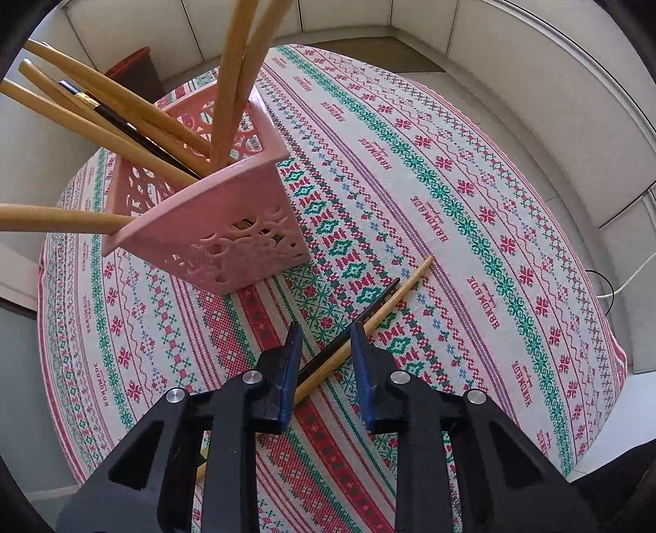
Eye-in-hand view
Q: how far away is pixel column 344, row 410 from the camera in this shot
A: roughly 137 mm
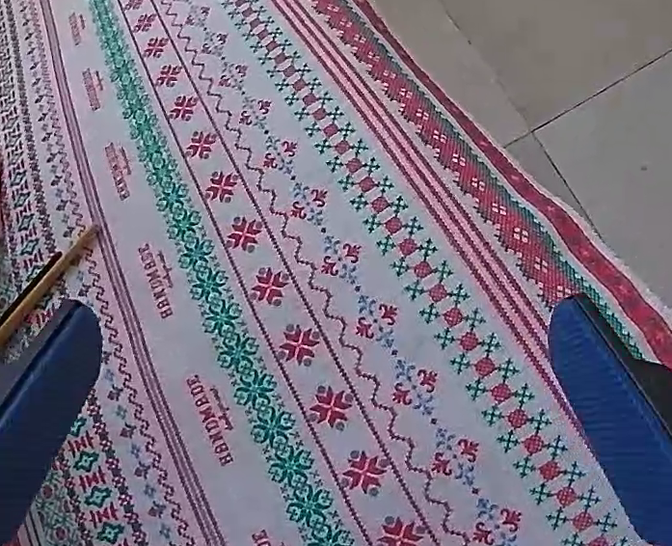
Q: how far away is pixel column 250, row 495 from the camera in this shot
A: roughly 220 mm
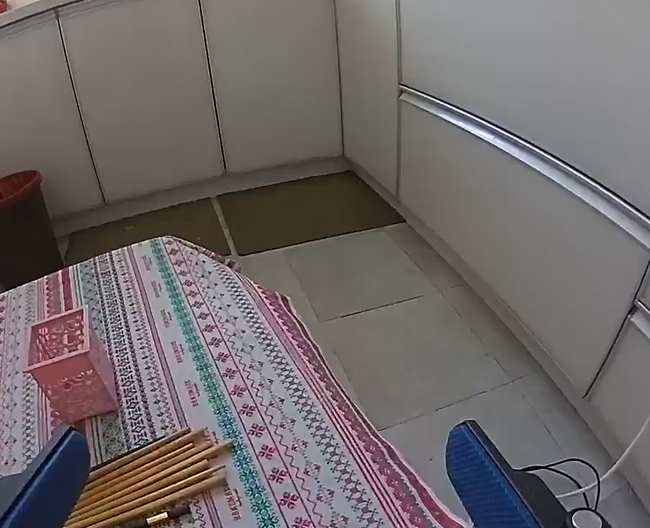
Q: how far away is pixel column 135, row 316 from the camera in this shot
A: roughly 562 mm
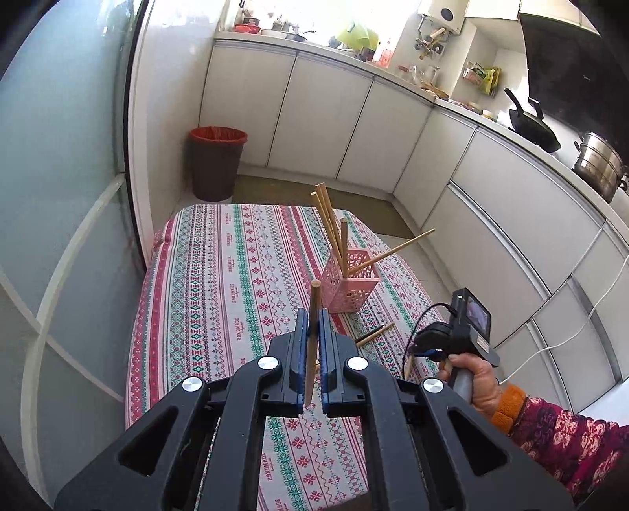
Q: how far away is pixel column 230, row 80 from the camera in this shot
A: roughly 847 mm
